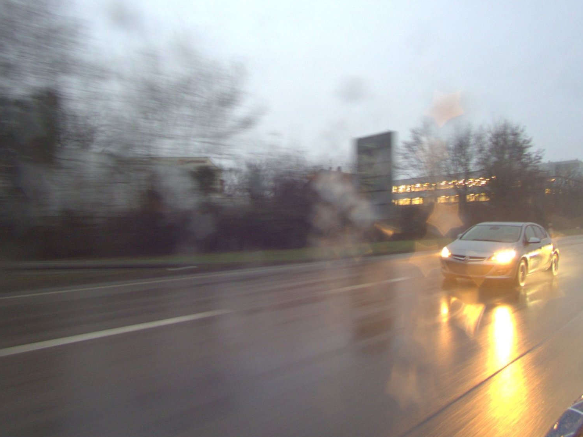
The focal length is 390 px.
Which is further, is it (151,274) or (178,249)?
(178,249)

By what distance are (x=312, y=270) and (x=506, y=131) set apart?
36.4 meters

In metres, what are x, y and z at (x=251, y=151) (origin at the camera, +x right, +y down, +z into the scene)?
(-2.21, -3.53, 21.17)

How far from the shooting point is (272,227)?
1800 cm

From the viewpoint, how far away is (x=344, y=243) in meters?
21.8

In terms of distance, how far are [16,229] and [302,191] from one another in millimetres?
12910

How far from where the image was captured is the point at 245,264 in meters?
11.8

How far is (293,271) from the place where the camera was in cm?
1061

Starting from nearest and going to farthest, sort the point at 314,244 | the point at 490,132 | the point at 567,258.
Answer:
the point at 567,258 → the point at 314,244 → the point at 490,132

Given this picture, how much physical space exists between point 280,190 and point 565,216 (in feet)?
197

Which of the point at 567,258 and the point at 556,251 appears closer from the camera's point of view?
the point at 556,251

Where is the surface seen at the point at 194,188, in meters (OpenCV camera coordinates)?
(-4.08, -1.20, 15.99)

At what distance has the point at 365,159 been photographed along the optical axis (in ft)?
68.4

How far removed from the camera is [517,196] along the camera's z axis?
42698 mm

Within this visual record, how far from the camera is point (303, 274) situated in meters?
10.3

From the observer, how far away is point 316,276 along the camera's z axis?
9831 mm

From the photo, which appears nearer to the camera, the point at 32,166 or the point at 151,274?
the point at 151,274

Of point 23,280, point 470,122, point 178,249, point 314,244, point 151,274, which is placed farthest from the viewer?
point 470,122

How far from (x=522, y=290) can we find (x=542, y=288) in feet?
2.33

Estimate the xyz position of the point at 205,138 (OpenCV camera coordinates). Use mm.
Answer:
(-3516, -3098, 15530)

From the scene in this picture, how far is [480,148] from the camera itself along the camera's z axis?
36.6 meters

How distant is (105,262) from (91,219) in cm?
242

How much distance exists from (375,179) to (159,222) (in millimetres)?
11192
